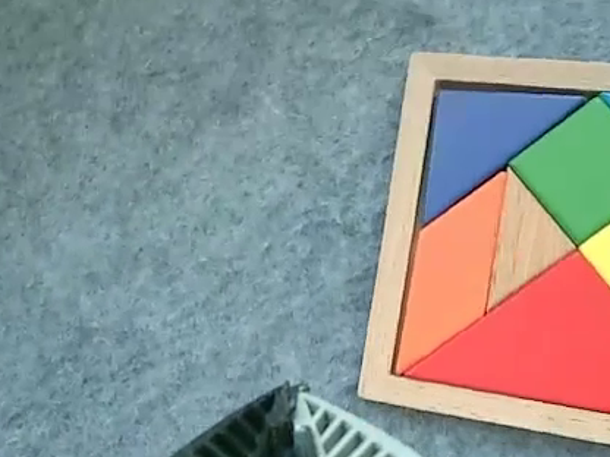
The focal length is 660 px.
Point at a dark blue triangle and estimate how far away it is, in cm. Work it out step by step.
Position in the image: (486, 132)
Opposite edges: (443, 87), (505, 164)
Span in pixels = sqrt((505 - 443)^2 + (164 - 87)^2) = 99 px
Real span: about 3.5 cm
Depth = focal length * real span / span in pixels = 660 * 3.5 / 99 = 23.3 cm
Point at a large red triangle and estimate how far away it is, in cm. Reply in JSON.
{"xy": [566, 343], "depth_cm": 20.5}
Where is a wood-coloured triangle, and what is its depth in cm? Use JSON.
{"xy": [525, 242], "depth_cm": 21.3}
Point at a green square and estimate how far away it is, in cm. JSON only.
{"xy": [591, 166], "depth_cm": 21.1}
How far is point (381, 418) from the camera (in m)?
0.22
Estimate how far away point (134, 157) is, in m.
0.26
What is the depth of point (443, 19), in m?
0.24
